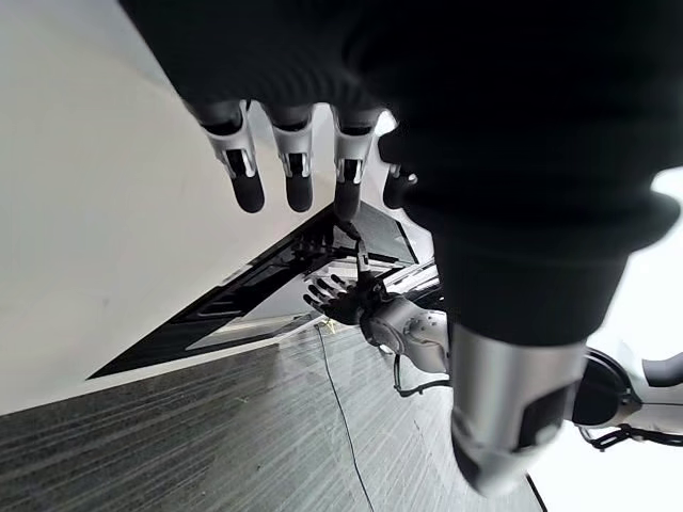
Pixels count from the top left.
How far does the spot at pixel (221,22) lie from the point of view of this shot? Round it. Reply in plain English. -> From the viewpoint of this photo, the spot at pixel (221,22) is 6 cm away.
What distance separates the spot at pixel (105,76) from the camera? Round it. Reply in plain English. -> The z-distance from the camera to the spot at pixel (105,76) is 13 cm.
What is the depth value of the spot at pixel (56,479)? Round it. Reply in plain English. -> From the viewpoint of this photo, the spot at pixel (56,479) is 56 cm away.
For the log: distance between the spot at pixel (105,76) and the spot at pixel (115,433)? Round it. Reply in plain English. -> The distance from the spot at pixel (105,76) to the spot at pixel (115,433) is 76 cm.
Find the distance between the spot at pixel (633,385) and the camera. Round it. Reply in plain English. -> From the lens, the spot at pixel (633,385) is about 30 cm away.
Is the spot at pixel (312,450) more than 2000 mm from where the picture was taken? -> No.
